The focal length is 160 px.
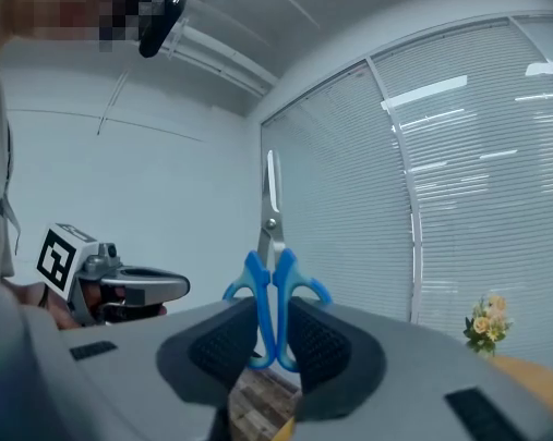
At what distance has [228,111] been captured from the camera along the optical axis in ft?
5.23

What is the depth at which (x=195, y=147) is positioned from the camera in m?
1.31

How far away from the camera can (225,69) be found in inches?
44.64

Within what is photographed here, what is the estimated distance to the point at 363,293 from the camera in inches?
32.20

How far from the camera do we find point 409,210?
67.7 centimetres

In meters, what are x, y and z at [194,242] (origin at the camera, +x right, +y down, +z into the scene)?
(-0.651, 0.178, 1.223)

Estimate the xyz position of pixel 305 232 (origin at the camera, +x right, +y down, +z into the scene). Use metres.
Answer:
(0.202, 0.083, 1.119)

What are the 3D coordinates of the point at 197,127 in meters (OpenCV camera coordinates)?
(-0.739, -0.878, 1.333)

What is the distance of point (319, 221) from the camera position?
1053mm

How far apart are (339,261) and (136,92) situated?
2.09m

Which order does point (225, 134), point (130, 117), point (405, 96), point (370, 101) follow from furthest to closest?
point (225, 134) → point (130, 117) → point (370, 101) → point (405, 96)

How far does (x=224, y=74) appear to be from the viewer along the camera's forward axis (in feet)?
3.86

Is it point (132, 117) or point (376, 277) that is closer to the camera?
point (376, 277)

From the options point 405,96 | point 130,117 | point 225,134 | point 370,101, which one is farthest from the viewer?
point 225,134

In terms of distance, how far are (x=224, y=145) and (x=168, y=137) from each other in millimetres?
543

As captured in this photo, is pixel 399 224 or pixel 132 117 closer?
pixel 399 224

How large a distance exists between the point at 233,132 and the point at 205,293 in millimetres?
1614

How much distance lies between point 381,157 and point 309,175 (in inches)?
19.01

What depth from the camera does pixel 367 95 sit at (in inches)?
31.44

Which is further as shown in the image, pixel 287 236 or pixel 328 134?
pixel 287 236

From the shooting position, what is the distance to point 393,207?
2.419ft

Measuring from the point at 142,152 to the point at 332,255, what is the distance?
1554 millimetres

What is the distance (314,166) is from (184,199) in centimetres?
103.0
